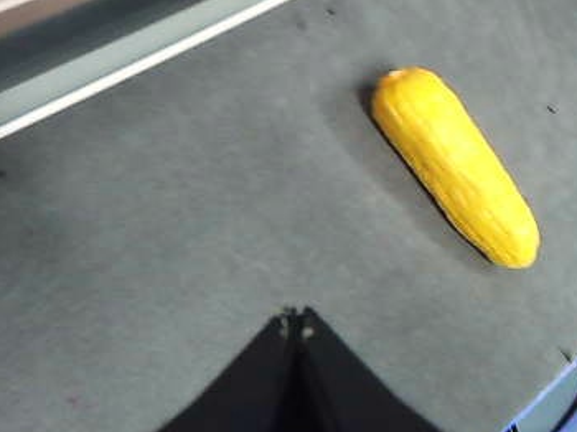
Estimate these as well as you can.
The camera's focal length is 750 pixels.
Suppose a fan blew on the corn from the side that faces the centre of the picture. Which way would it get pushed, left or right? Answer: right
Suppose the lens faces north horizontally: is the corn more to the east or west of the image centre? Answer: east
